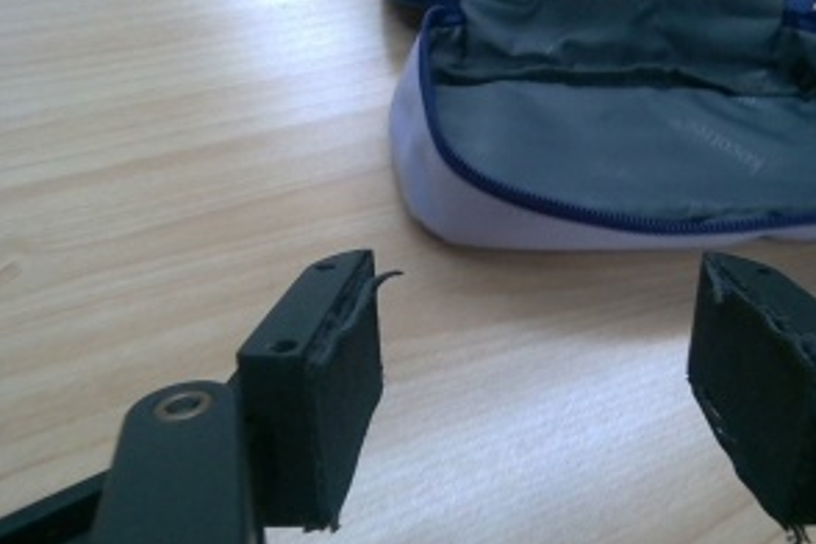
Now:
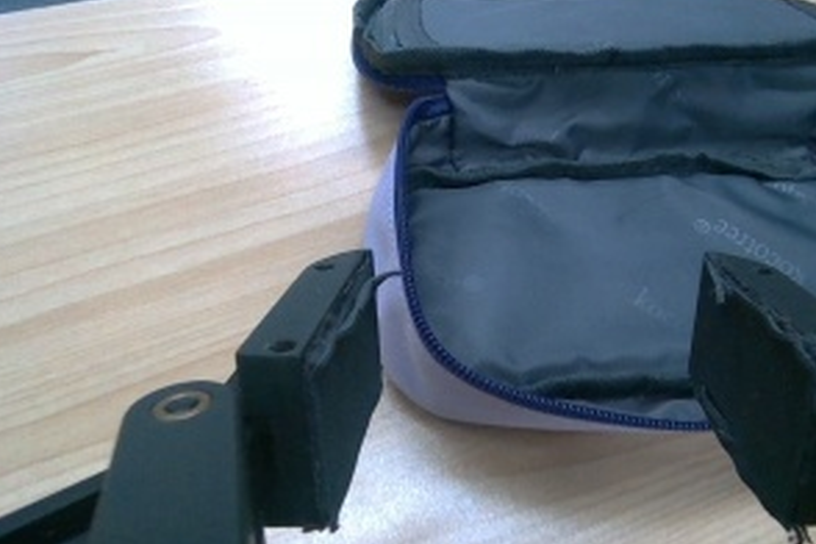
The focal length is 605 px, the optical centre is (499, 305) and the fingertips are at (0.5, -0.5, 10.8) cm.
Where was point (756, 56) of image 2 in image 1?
out of view
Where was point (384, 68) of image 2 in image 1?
out of view
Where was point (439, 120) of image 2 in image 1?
[453, 29]
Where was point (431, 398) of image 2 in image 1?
[445, 221]
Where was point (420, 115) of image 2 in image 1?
[436, 22]
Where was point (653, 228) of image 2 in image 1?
[635, 125]
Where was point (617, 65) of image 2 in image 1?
out of view
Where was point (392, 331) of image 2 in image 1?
[415, 168]
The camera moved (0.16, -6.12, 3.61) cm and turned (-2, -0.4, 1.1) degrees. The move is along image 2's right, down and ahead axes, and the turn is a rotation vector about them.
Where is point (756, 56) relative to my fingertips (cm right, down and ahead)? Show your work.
Match in image 1: out of view, so can't triangulate
Estimated depth ≈ 23.1 cm
Right of the camera = (x - centre x) · depth / focal length = (756 - 499) · 23.1 / 605 = 9.8 cm
Down from the camera = (y - centre y) · depth / focal length = (56 - 305) · 23.1 / 605 = -9.5 cm
From the fingertips = (right, down, depth) - fingertips = (9.8, -9.5, 23.1) - (0.5, -0.5, 10.8) = (9.3, -9.0, 12.3) cm
Would the fingertips close on that exact spot? no
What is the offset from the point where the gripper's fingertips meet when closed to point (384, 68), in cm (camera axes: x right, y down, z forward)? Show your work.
Match in image 1: out of view, so can't triangulate
Estimated depth ≈ 22.2 cm
Right of the camera = (x - centre x) · depth / focal length = (384 - 499) · 22.2 / 605 = -4.2 cm
Down from the camera = (y - centre y) · depth / focal length = (68 - 305) · 22.2 / 605 = -8.7 cm
From the fingertips = (right, down, depth) - fingertips = (-4.2, -8.7, 22.2) - (0.5, -0.5, 10.8) = (-4.7, -8.2, 11.4) cm
Would the fingertips close on that exact spot? no
